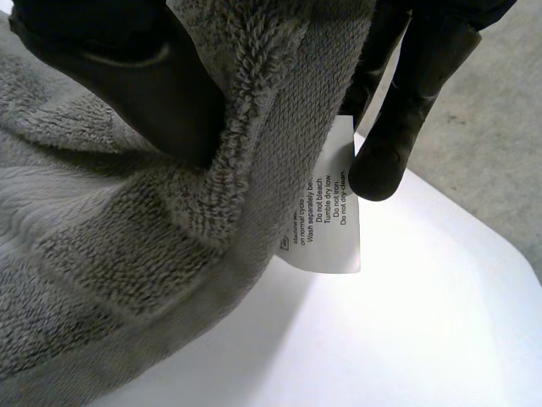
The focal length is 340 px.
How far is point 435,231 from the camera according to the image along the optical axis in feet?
1.369

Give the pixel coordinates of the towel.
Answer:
[119, 255]

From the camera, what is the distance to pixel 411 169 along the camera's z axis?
23.22 inches

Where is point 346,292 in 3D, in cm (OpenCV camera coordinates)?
(5.7, 6.6, 24.3)

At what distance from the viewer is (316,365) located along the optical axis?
0.183m

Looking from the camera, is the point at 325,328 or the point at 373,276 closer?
the point at 325,328

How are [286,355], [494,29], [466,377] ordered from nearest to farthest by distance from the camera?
[286,355] → [466,377] → [494,29]

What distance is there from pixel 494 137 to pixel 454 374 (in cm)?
43.0

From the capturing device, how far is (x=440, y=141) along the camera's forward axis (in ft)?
1.822

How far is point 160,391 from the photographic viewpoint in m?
0.136

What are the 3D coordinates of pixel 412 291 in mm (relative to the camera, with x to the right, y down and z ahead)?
(124, 78, 285)

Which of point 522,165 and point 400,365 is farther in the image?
point 522,165

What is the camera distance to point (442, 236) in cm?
41.6

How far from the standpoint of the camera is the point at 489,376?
0.250 m

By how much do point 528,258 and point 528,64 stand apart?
31.7cm

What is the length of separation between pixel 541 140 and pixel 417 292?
1.291 feet

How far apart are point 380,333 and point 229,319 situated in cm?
11.2

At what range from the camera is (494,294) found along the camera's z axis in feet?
1.205
